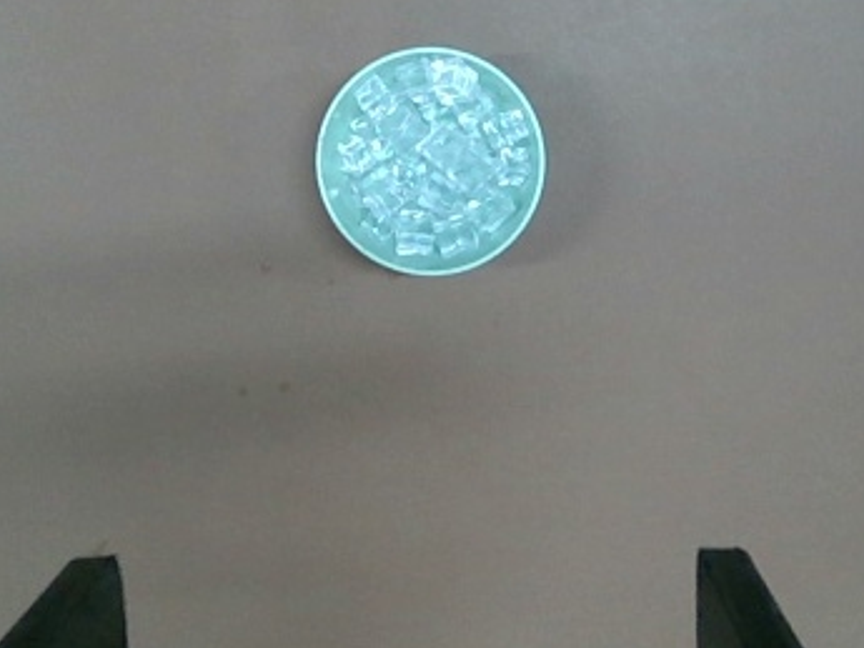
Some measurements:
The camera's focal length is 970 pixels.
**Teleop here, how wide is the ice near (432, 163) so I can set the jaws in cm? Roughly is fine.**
12

